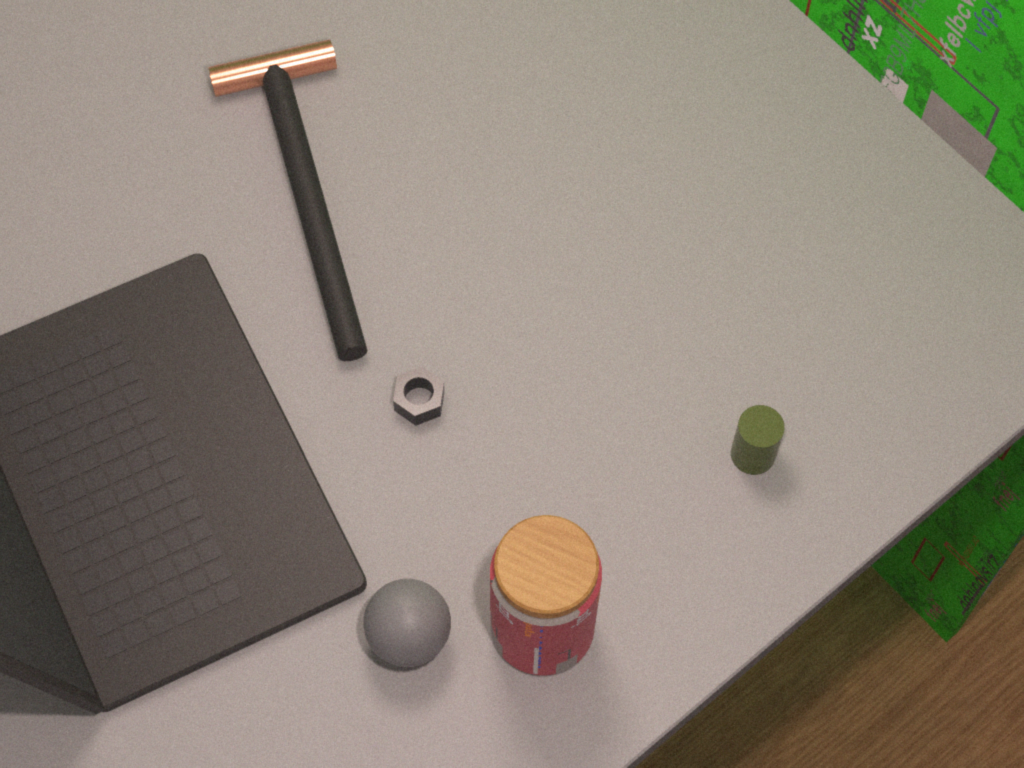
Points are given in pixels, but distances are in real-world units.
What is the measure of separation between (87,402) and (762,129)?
2.057ft

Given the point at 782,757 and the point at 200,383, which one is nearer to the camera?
the point at 200,383

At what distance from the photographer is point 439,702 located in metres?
1.488

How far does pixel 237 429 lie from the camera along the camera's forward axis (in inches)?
61.87

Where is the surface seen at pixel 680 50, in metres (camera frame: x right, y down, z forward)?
(0.151, -0.299, 1.748)

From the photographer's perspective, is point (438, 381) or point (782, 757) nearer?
point (438, 381)

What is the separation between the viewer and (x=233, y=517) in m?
1.539

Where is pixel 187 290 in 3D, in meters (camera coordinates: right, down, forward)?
(-0.271, -0.078, 1.626)

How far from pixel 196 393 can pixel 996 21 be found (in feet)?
2.318

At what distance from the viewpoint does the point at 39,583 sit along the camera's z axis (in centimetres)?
148.3

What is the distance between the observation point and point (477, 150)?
1701mm

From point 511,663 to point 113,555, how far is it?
0.323 m

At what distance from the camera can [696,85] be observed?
1.732m

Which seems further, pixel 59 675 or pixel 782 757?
pixel 782 757

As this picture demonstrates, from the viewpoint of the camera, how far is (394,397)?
5.169 feet

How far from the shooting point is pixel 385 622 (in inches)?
57.09

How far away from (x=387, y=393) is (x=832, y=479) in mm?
368
